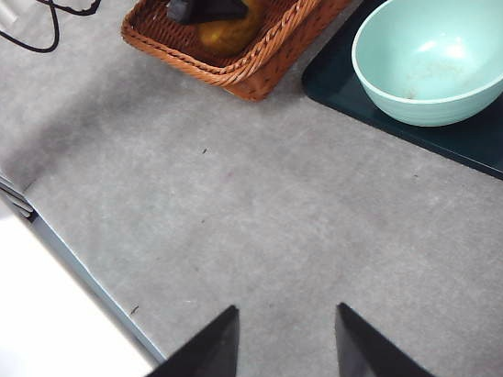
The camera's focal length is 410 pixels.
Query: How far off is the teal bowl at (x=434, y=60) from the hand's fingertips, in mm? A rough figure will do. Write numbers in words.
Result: three hundred eight millimetres
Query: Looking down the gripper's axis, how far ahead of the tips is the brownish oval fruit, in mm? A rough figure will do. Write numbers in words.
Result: three hundred thirty-nine millimetres
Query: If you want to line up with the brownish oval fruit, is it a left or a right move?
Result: left
